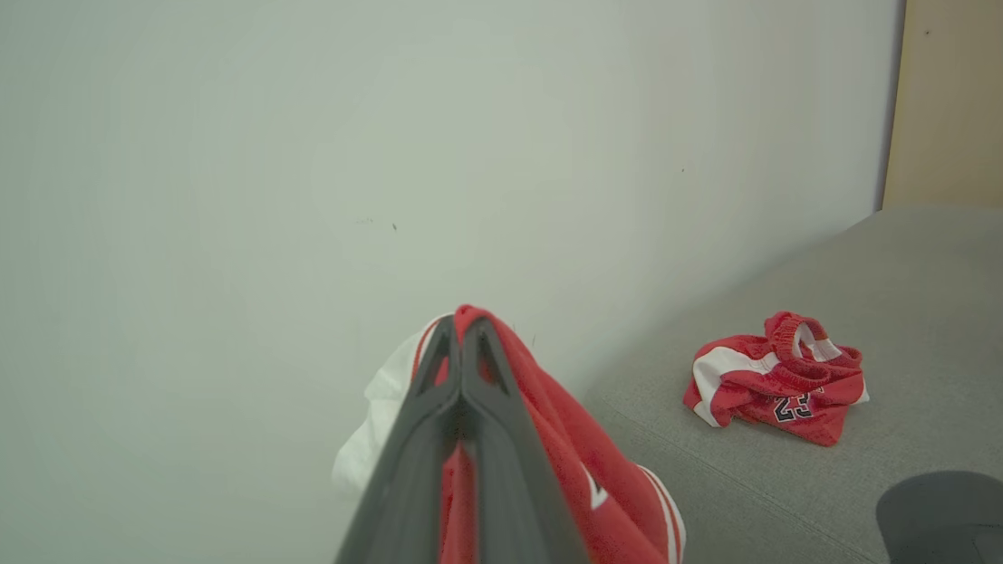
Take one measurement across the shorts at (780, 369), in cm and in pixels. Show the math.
Actual size ≈ 12.8 cm
Opposite edges: (771, 425), (791, 313)
Apparent size = √((791 − 771)² + (425 − 313)²) = 114 px
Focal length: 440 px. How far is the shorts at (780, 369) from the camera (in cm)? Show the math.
Distance = focal length × actual size ÷ apparent size = 440 × 12.8 ÷ 114 = 49.4 cm
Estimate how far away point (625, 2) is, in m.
0.64
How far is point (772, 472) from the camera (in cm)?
43.4
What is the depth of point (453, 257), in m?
0.61
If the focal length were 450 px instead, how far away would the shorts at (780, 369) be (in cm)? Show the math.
Distance = focal length × actual size ÷ apparent size = 450 × 12.8 ÷ 114 = 50.5 cm
